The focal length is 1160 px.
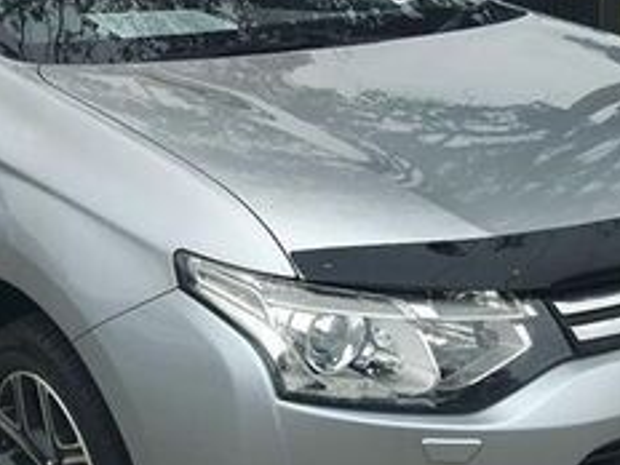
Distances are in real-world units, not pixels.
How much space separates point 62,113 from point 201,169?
0.42 m

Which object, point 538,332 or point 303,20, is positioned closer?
point 538,332

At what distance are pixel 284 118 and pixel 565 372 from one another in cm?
80

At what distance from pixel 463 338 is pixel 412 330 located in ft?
0.28

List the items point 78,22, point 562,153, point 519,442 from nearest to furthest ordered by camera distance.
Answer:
point 519,442 < point 562,153 < point 78,22

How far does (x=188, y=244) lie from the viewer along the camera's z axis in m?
2.00

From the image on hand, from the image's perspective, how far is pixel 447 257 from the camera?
6.40ft

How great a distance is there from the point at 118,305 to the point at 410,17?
4.76ft

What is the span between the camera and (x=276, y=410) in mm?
1859

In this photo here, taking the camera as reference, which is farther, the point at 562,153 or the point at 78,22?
the point at 78,22

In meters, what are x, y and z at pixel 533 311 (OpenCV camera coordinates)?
(0.37, 0.13, 1.94)

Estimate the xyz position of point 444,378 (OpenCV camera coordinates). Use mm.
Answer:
(219, 237, 1896)

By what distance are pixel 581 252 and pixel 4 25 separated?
1.46 metres

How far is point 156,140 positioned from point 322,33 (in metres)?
0.87

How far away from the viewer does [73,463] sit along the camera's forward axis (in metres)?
2.37

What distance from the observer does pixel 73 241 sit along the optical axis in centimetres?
219

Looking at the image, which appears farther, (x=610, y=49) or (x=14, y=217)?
(x=610, y=49)

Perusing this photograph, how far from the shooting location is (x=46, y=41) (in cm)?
267

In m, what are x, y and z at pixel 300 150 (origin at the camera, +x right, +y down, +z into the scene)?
(-0.02, -0.16, 2.21)

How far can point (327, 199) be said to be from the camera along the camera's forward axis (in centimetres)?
205

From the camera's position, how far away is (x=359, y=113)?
2433 mm

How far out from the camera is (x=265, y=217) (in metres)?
1.98

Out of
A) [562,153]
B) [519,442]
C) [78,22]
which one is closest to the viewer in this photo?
[519,442]
